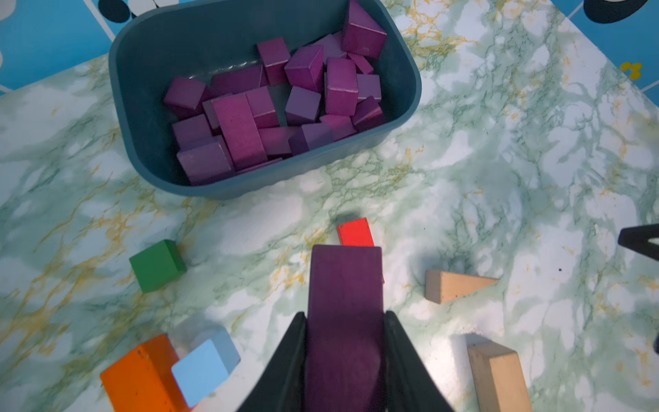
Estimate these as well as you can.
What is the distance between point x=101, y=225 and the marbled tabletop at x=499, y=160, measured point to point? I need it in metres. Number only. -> 0.422
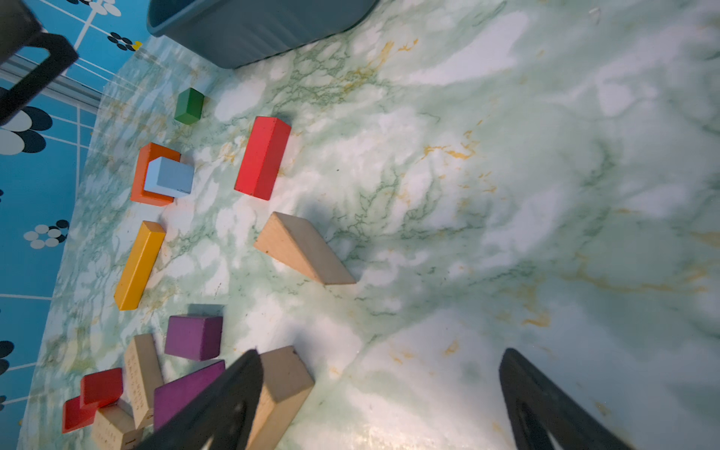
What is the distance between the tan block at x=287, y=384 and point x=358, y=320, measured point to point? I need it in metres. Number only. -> 0.050
